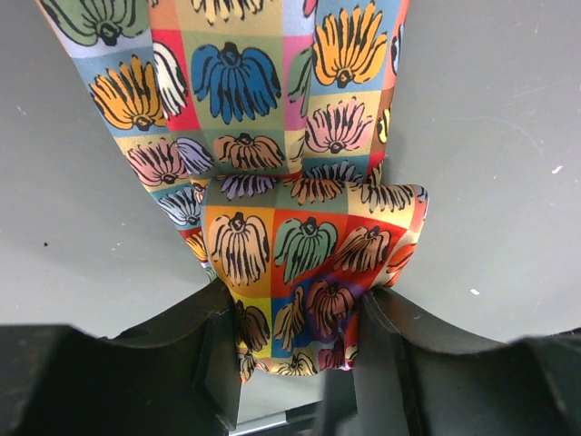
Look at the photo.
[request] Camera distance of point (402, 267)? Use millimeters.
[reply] 113 millimeters.
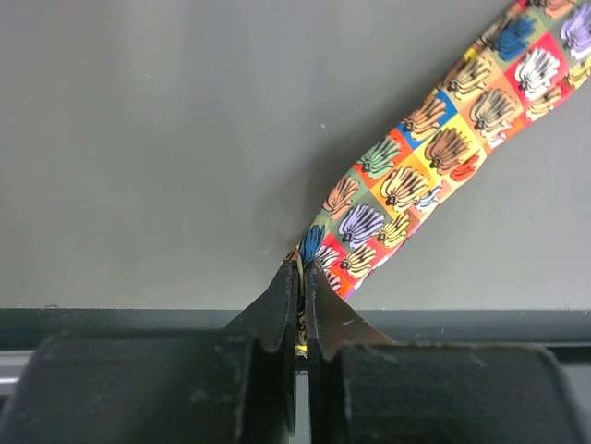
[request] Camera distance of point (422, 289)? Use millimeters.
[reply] 192 millimeters.
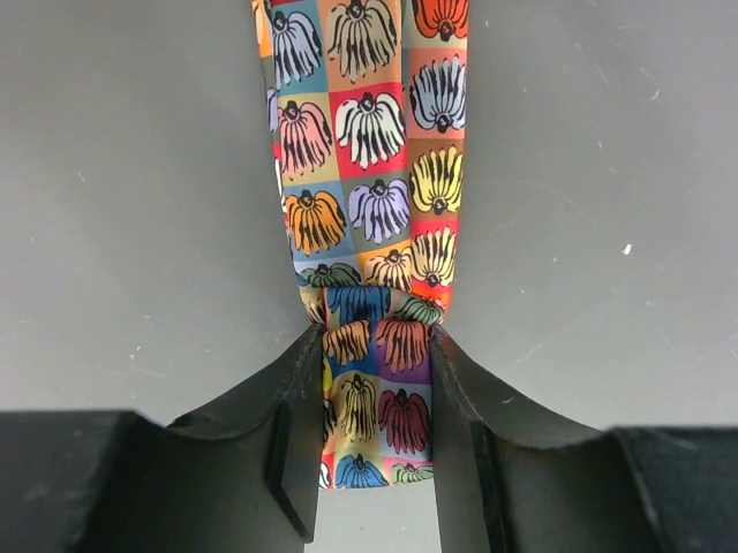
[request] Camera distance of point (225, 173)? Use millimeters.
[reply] 131 millimeters.
